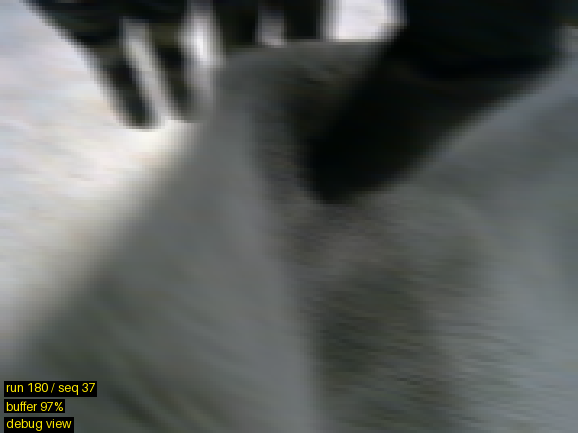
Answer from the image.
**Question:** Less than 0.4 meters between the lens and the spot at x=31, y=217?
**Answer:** No.

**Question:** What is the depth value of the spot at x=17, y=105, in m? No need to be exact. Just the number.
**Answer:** 0.61

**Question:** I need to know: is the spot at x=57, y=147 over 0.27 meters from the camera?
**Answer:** Yes.

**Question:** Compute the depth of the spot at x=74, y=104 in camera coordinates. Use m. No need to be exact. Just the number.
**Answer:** 0.62

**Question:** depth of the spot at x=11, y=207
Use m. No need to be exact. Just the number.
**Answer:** 0.56

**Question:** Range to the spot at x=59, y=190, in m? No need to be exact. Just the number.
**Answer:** 0.57

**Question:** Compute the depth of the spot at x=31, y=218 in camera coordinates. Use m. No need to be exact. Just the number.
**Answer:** 0.56

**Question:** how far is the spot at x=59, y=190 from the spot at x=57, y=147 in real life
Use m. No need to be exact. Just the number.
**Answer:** 0.08

